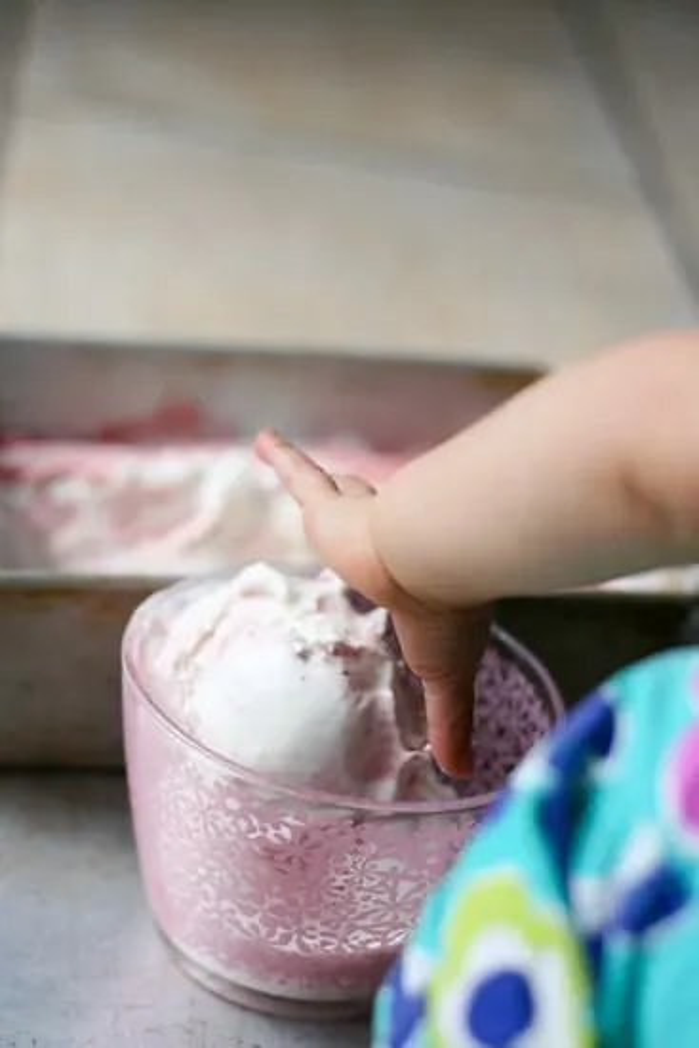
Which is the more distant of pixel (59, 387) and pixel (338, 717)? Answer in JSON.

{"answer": "pixel (59, 387)"}

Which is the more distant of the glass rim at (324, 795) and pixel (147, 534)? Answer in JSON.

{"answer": "pixel (147, 534)"}

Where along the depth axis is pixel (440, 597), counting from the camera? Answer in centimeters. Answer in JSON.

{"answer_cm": 49.9}

